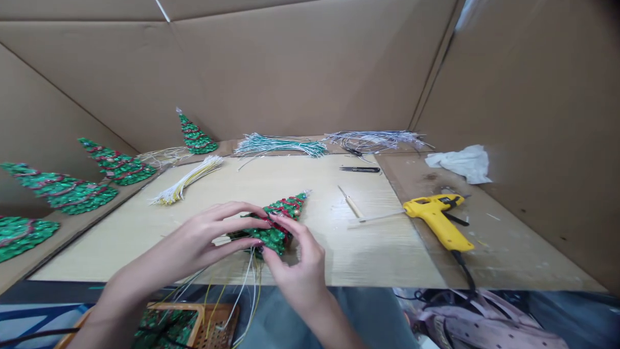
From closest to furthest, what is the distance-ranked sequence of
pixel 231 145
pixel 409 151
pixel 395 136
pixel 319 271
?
pixel 319 271
pixel 409 151
pixel 395 136
pixel 231 145

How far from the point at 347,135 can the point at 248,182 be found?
0.420 metres

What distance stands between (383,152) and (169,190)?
1.979 ft

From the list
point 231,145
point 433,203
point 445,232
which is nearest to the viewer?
point 445,232

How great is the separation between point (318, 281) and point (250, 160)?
450 millimetres

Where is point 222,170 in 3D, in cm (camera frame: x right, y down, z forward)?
(-27.2, -1.7, 48.7)

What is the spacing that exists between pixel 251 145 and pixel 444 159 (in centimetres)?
58.2

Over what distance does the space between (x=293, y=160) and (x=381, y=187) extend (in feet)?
0.882

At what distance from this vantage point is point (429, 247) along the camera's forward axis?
26.0 cm

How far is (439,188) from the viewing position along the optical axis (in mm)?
361

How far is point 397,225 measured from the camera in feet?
0.976

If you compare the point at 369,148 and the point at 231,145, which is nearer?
the point at 369,148

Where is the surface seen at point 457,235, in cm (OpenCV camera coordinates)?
(22.0, 12.2, 24.9)

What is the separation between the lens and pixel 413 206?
29.1 cm

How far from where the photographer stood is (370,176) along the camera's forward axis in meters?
0.416

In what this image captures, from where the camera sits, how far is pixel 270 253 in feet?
0.656

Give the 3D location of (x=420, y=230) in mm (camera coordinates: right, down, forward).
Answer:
(189, 128, 283)

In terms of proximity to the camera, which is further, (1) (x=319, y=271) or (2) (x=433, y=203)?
(2) (x=433, y=203)

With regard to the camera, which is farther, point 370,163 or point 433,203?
point 370,163

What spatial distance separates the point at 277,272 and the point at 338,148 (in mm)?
457

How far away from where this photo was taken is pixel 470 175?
0.362m

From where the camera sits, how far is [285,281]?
7.21 inches

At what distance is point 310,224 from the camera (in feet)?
1.018
